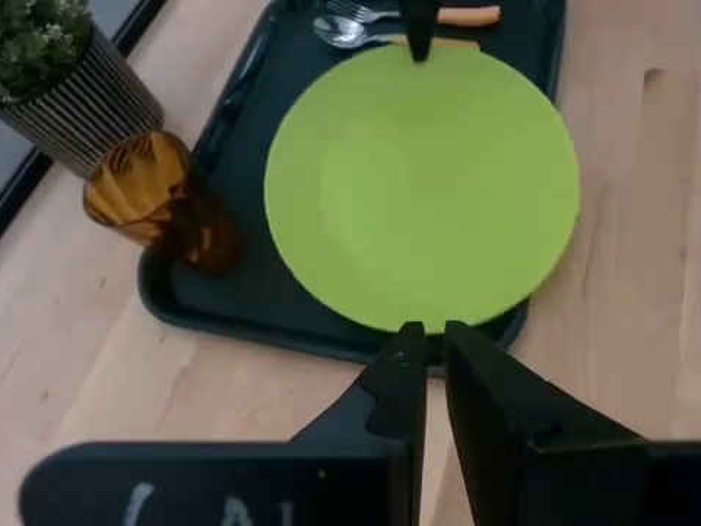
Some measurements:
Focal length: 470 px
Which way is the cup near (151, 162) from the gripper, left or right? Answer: left
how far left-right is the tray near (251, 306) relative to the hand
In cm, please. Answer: left 13.5
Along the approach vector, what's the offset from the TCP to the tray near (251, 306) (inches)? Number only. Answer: 11.3
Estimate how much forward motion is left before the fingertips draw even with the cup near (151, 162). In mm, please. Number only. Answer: 309
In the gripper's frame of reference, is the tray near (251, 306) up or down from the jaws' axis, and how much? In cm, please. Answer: down 12.0
